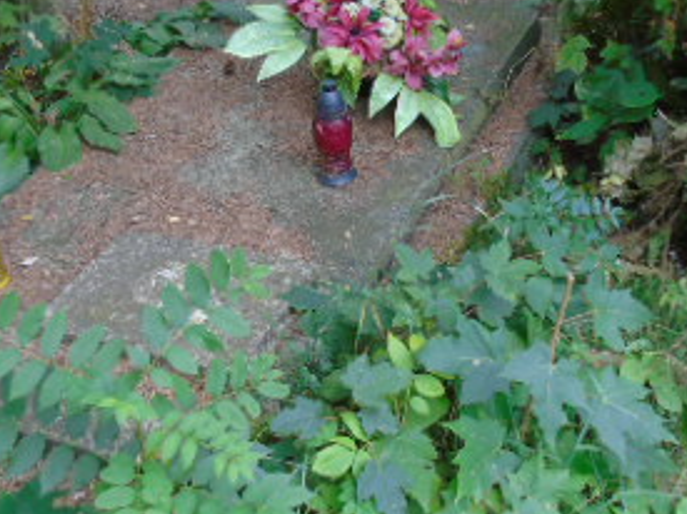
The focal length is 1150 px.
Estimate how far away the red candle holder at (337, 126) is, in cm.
268.1
